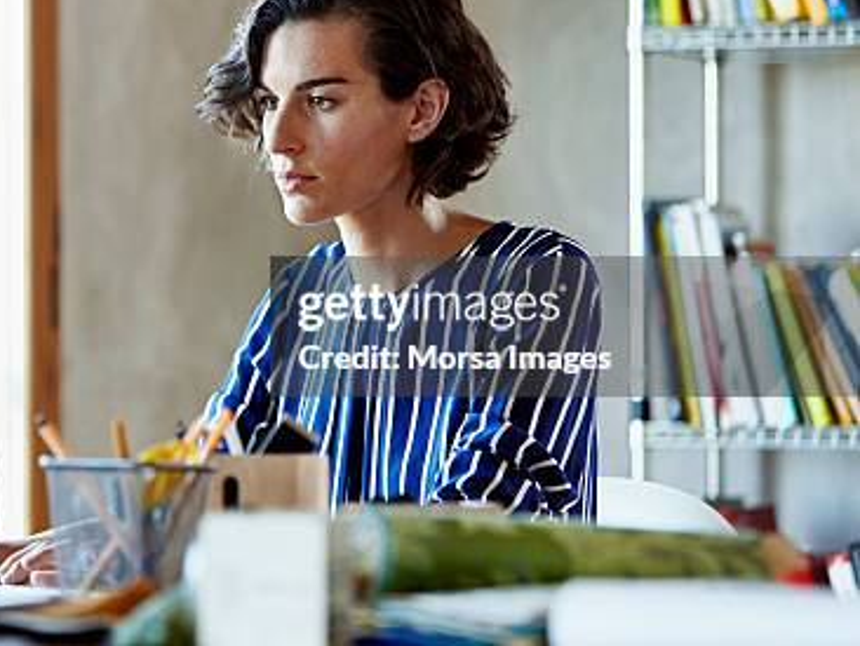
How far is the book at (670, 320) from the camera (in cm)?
358.4
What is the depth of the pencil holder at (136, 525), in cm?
146.9
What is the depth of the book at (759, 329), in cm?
353.3
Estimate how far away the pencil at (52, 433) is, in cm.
163.5
